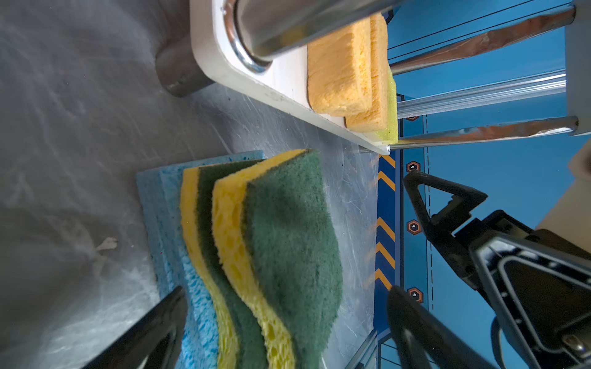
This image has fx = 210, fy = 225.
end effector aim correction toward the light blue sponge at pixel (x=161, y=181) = 6 cm to the left and 4 cm up
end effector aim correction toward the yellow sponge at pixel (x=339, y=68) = 3 cm to the right and 9 cm up
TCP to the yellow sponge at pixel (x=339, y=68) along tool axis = 8 cm
